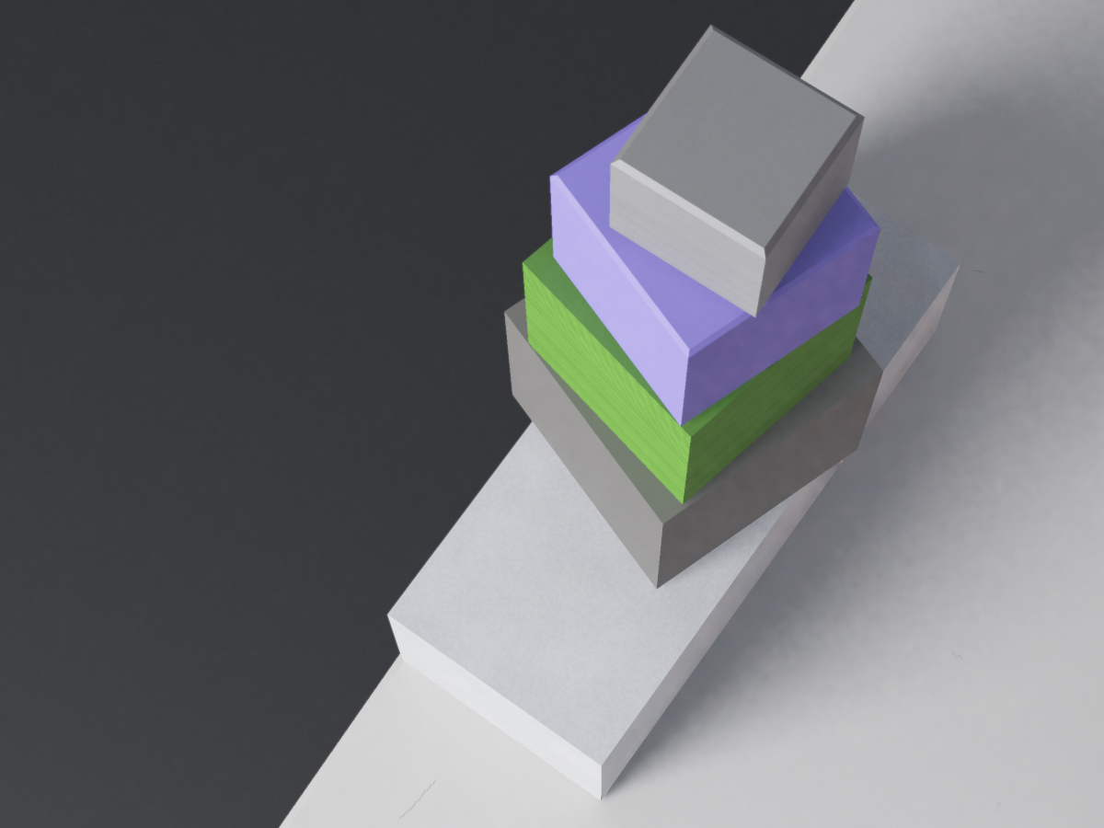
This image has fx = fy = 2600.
Operator: Depth estimate for the surface at [557, 511], please. A rough figure will do.
Robot: 53 cm
Operator: distance from the surface at [557, 511] to the block at [733, 169]? A rough figure will do.
Robot: 16 cm
Operator: Please report the distance between the lens and the block at [733, 169]. A rough figure will do.
Robot: 38 cm
Operator: Compare the depth of the surface at [1090, 583] and the surface at [636, 177]; which is closer to the camera?
Robot: The surface at [636, 177]
Operator: Depth reading at the surface at [851, 490]? A rough figure will do.
Robot: 57 cm
Operator: Camera distance of the surface at [603, 588]? A rough figure will do.
Robot: 52 cm
